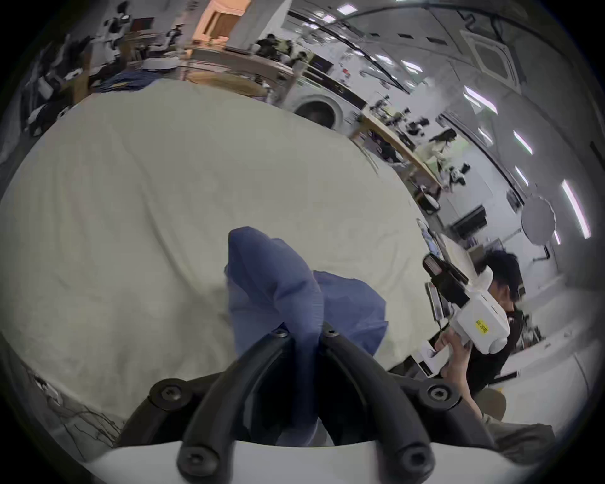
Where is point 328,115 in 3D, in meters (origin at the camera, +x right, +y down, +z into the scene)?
(0.209, -1.015, 1.196)

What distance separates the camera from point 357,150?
0.930 meters

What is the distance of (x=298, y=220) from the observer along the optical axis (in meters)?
0.391

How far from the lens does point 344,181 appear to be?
607 millimetres

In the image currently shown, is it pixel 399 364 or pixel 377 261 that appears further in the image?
pixel 377 261

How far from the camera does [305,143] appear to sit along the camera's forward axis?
2.067 feet

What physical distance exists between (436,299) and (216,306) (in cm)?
75.3

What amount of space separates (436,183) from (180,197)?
265.1 centimetres

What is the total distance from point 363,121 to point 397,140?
1.534 ft

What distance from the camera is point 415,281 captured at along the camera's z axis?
0.540m

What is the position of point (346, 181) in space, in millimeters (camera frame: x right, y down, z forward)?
(161, -221, 619)

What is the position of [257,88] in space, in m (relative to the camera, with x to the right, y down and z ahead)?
(-0.414, -1.432, 1.224)

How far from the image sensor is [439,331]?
48.5cm

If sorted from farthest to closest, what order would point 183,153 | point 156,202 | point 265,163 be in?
1. point 265,163
2. point 183,153
3. point 156,202

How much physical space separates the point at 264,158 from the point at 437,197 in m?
4.471

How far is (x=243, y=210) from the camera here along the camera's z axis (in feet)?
1.072

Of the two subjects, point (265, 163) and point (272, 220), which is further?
point (265, 163)

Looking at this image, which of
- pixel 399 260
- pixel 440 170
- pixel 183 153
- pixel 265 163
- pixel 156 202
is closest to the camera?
pixel 156 202

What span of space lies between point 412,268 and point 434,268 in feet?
1.060

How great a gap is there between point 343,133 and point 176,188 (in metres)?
1.480

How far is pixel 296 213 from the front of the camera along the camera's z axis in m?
0.397

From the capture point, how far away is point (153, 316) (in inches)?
6.64

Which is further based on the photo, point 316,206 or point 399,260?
point 399,260
